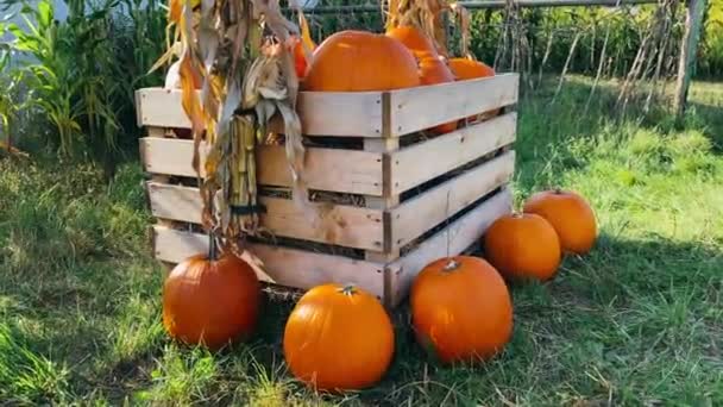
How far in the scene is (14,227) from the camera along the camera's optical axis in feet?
11.0

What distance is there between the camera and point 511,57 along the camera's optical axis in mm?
6090

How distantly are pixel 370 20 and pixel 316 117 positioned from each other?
4885 mm

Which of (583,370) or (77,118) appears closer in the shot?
(583,370)

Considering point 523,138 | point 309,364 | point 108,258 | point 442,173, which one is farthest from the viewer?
point 523,138

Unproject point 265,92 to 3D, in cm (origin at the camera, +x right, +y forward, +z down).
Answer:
(-29, 217, -34)

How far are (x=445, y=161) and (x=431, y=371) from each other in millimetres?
764

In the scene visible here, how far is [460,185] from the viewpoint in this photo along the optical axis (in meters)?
2.71

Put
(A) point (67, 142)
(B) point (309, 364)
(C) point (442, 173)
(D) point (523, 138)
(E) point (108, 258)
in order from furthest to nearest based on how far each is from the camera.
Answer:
(D) point (523, 138)
(A) point (67, 142)
(E) point (108, 258)
(C) point (442, 173)
(B) point (309, 364)

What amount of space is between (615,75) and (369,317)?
21.1 ft

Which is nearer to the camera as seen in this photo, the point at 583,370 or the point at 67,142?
the point at 583,370

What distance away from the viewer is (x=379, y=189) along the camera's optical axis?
215 cm

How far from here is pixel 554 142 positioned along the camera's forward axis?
5.00 metres

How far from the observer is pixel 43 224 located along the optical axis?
3.36 meters

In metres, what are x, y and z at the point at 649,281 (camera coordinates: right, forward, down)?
(1.14, 2.80, 0.31)

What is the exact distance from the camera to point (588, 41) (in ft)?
27.1

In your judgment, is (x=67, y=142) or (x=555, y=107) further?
(x=555, y=107)

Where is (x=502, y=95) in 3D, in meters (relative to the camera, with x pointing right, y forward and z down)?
(0.60, 3.01, -0.46)

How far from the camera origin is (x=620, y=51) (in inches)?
286

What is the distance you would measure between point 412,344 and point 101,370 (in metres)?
1.00

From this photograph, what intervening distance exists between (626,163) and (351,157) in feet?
9.55

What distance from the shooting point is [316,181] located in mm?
2238

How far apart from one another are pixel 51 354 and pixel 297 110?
1.15 meters
